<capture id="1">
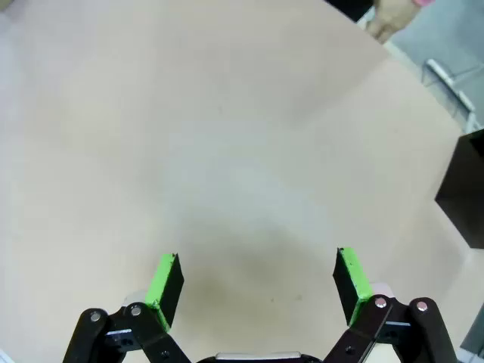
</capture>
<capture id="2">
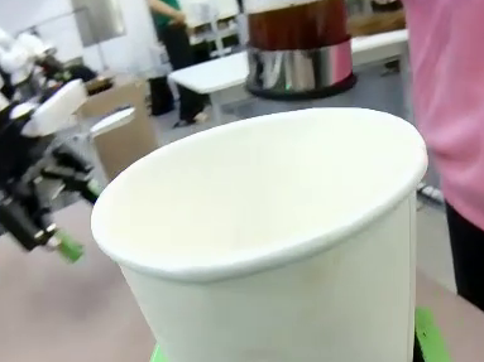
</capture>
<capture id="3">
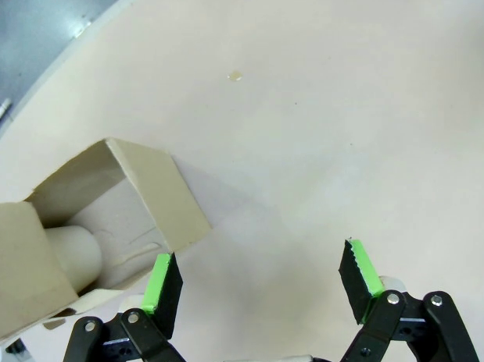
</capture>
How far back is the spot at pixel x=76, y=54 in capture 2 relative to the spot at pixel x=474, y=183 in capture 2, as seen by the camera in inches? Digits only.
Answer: 214.1
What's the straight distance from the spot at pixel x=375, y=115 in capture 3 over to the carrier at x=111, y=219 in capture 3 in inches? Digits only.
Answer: 10.6
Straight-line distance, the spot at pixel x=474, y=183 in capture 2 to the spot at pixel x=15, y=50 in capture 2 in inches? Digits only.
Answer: 86.3
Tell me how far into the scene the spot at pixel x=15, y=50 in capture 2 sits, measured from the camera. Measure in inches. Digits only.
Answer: 79.6
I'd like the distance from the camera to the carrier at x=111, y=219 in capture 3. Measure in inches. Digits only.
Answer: 10.4
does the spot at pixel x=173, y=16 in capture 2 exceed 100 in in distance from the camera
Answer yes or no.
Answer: yes
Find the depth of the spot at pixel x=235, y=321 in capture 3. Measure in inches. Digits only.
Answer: 9.4
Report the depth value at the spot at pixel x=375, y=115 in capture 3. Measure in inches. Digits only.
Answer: 9.0
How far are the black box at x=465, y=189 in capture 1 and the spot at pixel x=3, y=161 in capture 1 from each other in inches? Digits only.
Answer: 20.1
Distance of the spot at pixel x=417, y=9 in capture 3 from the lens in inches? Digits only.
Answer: 8.8
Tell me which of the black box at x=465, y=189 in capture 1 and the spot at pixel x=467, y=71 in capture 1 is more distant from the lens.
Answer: spot at pixel x=467, y=71 in capture 1
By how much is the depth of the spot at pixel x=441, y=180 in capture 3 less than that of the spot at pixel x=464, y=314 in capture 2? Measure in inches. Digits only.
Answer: 6.3
